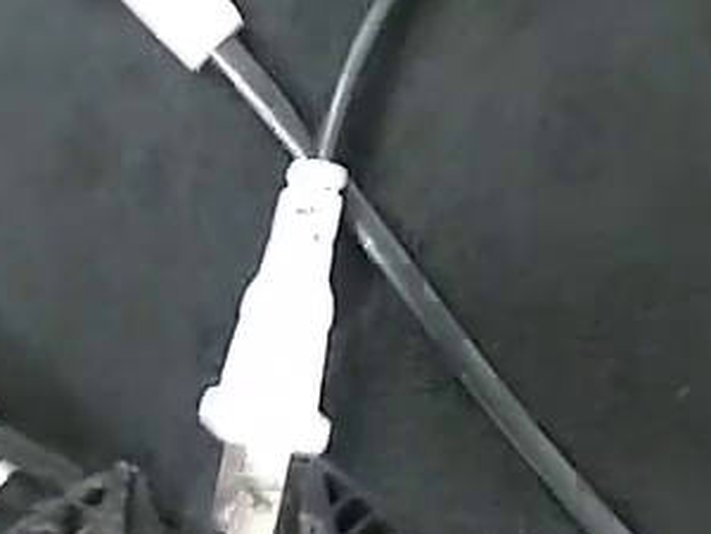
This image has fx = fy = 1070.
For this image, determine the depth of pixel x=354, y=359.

Roughly 16.2 cm

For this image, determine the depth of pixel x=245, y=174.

Roughly 16.0 cm

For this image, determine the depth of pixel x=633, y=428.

Roughly 16.1 cm

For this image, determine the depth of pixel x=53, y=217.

Roughly 16.1 cm

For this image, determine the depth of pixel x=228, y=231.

Roughly 16.1 cm

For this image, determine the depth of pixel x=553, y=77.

Roughly 15.8 cm

